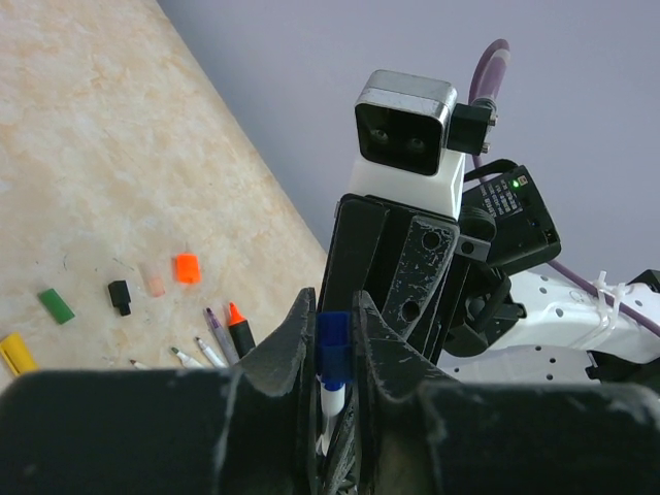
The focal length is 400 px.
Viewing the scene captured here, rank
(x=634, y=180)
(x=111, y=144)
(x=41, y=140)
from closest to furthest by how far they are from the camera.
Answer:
(x=41, y=140) < (x=111, y=144) < (x=634, y=180)

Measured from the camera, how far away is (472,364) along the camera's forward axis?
0.502 m

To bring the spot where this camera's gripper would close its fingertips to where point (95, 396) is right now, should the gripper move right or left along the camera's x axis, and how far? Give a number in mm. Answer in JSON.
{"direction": "left", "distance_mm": 21}

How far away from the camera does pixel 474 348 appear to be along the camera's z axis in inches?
12.22

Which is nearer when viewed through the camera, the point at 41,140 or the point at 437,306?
the point at 437,306

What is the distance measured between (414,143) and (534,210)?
10.4 centimetres

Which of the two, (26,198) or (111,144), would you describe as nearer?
(26,198)

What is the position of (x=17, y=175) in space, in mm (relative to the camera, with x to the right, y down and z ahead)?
(-287, -65, 358)

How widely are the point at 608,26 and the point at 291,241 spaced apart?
57.0cm

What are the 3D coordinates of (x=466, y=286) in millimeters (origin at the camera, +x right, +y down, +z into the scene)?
(98, 28, 300)

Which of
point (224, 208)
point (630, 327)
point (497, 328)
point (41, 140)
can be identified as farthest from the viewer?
point (224, 208)

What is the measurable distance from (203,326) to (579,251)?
0.642 meters

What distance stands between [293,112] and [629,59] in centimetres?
52.8

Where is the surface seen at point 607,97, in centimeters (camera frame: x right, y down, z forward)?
(41.3, -22.8, 60.3)

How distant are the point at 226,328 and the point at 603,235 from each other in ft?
2.104

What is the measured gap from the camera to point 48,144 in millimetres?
396

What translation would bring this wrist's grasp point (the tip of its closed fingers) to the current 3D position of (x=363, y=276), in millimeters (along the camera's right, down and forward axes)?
(12, -6, 40)

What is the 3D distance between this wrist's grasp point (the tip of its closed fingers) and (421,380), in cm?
7.9

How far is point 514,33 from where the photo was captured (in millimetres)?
599

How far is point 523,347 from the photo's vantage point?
475 millimetres

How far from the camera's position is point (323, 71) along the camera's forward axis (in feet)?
2.270

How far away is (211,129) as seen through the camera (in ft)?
2.089

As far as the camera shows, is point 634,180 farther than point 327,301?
Yes

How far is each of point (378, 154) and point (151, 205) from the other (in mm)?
363

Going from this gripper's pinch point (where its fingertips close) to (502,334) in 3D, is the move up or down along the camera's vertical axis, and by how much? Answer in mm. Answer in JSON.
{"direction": "down", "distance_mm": 50}

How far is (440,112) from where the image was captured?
0.171 meters

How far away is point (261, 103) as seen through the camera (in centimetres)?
74.1
